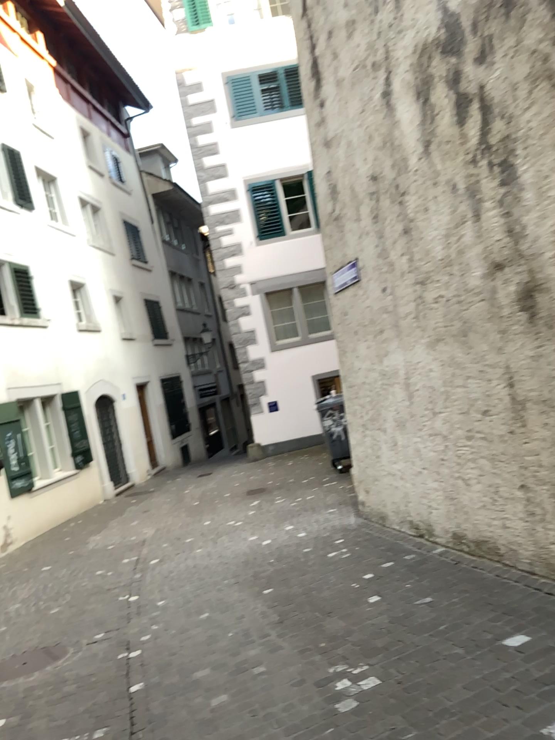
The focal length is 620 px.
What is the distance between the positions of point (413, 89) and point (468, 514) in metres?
3.03

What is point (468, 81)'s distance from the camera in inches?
143

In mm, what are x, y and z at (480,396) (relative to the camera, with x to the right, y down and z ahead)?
(1334, 223, 4066)

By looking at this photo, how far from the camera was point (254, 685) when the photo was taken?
11.1 feet

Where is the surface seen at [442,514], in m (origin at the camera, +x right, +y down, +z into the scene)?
(1.30, 1.20, 4.87)

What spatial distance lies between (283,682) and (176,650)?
4.01ft

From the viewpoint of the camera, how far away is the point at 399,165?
185 inches

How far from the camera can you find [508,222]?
343 cm

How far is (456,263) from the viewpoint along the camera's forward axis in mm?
4062

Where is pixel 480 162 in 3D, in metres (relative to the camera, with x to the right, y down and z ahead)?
(1.19, -1.17, 3.62)

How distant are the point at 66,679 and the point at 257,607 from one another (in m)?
1.41

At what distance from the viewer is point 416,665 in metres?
3.07

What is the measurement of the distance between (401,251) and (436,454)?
1.60 metres

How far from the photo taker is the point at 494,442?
13.1 feet

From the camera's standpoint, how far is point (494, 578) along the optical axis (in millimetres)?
3963

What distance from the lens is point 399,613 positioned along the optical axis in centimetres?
382

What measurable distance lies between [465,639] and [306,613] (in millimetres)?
1373
